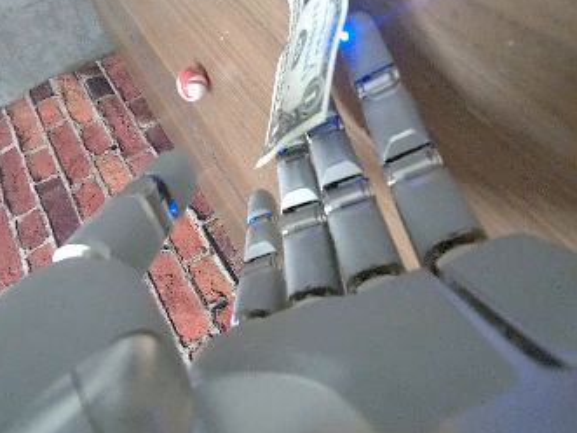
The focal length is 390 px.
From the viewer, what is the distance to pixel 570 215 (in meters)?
0.137

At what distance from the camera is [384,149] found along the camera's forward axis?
117mm

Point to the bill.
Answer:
[309, 18]

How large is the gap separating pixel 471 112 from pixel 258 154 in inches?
9.56

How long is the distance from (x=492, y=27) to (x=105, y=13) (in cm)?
92.7

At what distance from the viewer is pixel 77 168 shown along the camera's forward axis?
0.860 m

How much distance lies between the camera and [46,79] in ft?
3.375

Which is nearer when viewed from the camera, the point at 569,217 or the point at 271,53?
the point at 569,217

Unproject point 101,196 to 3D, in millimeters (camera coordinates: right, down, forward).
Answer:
(-425, -42, 827)

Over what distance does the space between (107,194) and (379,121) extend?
0.834m

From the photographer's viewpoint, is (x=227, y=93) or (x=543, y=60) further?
(x=227, y=93)

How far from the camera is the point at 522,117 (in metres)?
0.133

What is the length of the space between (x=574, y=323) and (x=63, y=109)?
3.706 feet

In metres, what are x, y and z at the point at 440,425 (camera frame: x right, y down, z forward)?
(0.020, 0.026, 0.056)

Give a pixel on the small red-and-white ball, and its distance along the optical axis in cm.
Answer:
(192, 82), 37.4 cm

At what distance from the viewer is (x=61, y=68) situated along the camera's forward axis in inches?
40.84

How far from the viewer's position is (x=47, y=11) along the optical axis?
2.951 ft

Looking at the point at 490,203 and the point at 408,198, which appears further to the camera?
the point at 490,203

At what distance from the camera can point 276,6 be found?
0.219m
